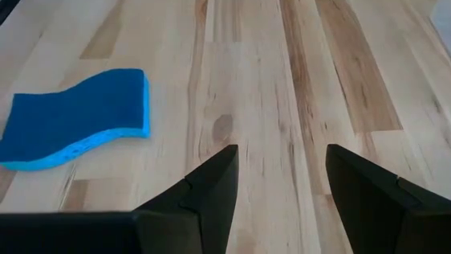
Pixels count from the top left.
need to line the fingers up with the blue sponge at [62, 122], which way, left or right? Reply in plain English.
The blue sponge at [62, 122]? left.
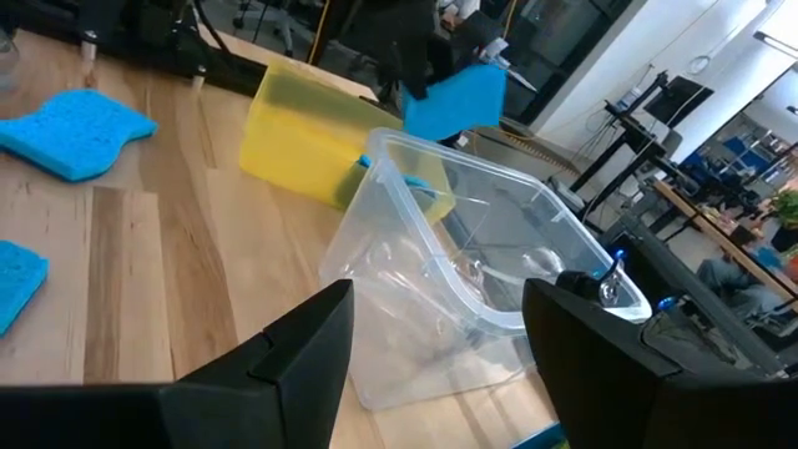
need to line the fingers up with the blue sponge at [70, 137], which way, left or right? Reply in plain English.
The blue sponge at [70, 137]? left.
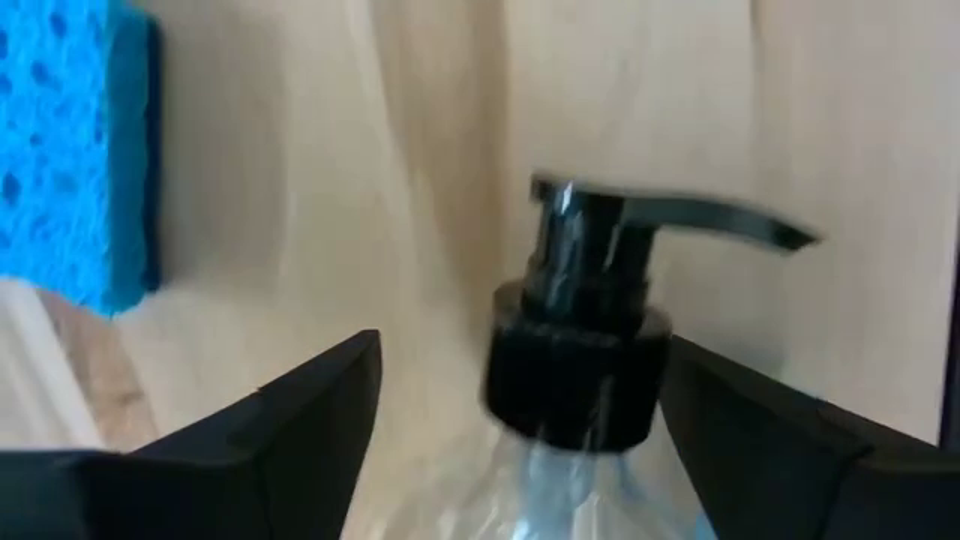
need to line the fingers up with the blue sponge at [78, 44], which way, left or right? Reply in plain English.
The blue sponge at [78, 44]? left.
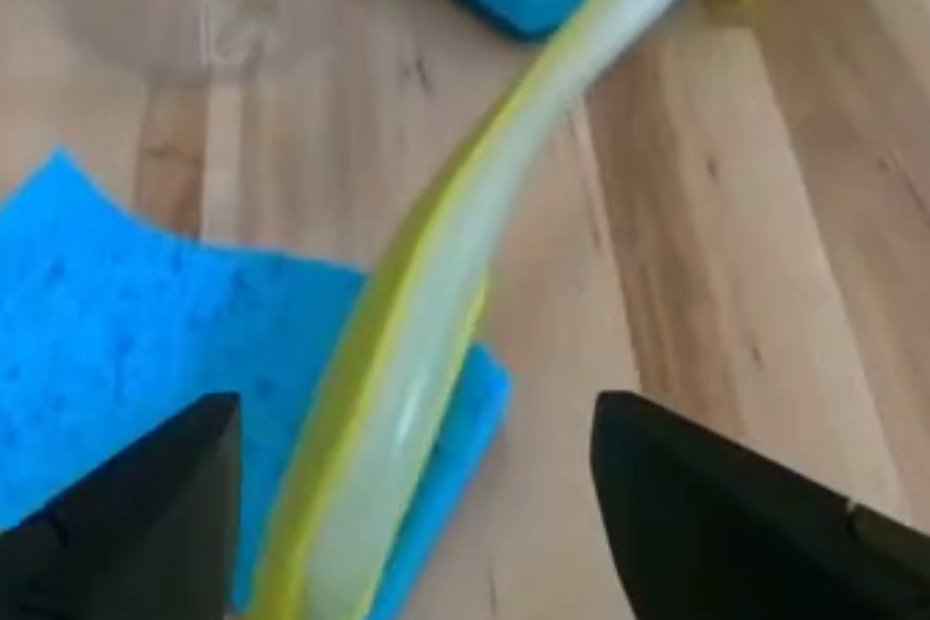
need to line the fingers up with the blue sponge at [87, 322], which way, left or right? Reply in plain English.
The blue sponge at [87, 322]? left.
